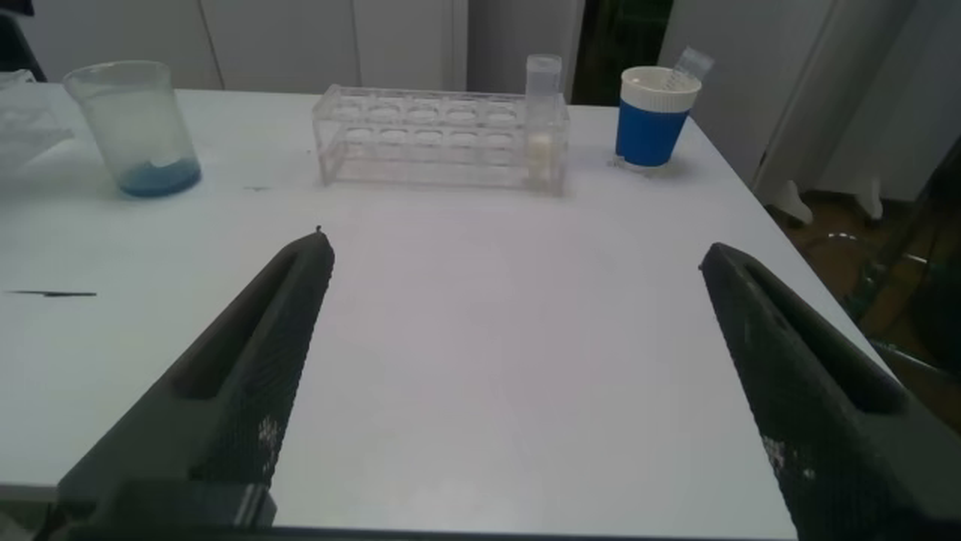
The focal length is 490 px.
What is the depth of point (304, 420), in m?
0.280
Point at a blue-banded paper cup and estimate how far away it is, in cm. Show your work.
Pixel: (655, 107)
Edge pixels: (653, 165), (662, 68)
Size in the image = √((662 - 653)² + (165 - 68)²) = 97 px
Physical size ≈ 10.1 cm
Depth = focal length × physical size / size in the image = 490 × 10.1 / 97 = 51.0 cm
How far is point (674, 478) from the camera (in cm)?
25.8
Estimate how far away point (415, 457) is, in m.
0.264
